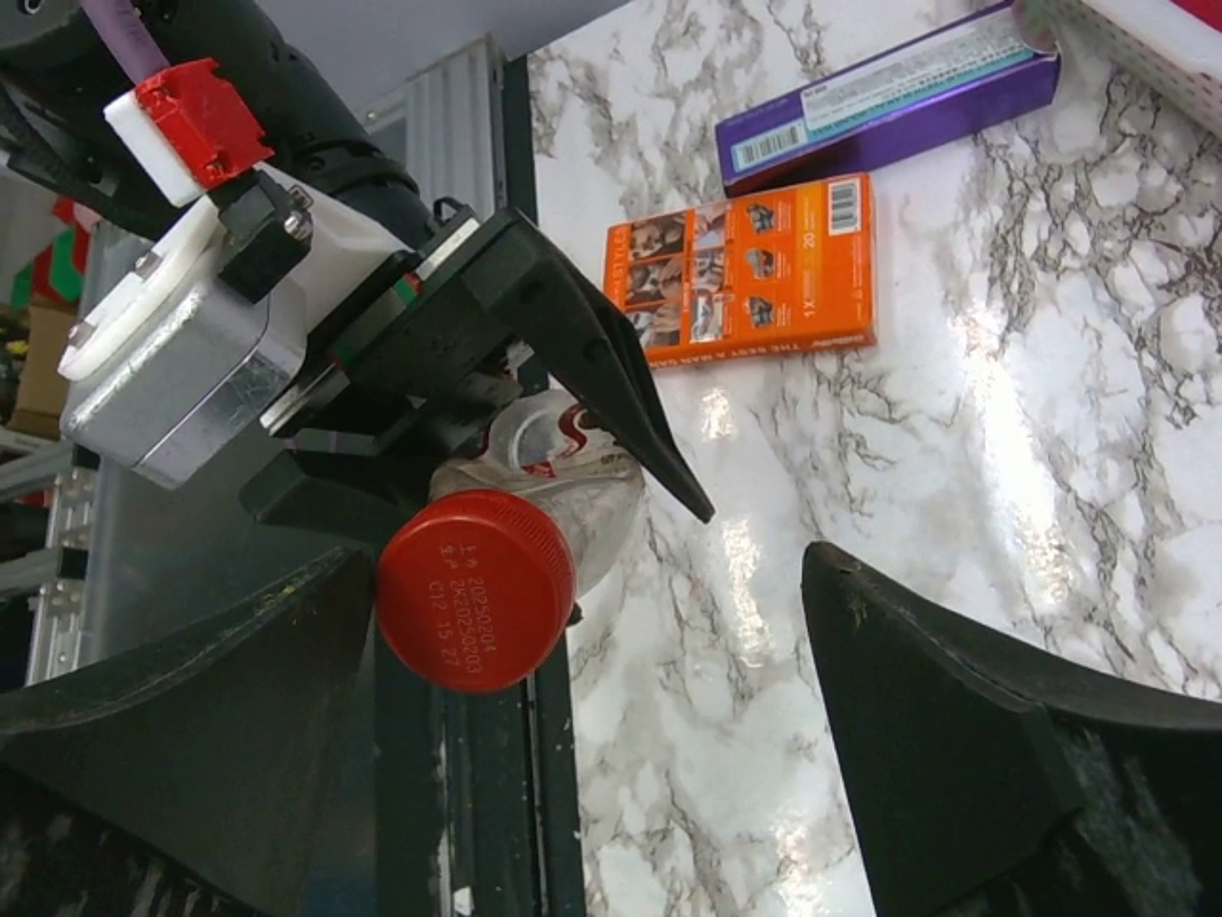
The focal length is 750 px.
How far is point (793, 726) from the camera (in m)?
0.409
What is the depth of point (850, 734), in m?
0.119
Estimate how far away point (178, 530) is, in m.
0.703
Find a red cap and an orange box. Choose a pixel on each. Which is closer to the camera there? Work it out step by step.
Red cap: at (474, 587), depth ≈ 14.6 cm
Orange box: at (755, 258), depth ≈ 45.9 cm
Depths: 14.6 < 45.9
Closer to the camera: red cap
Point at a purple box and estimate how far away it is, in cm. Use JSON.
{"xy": [888, 86], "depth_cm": 43.0}
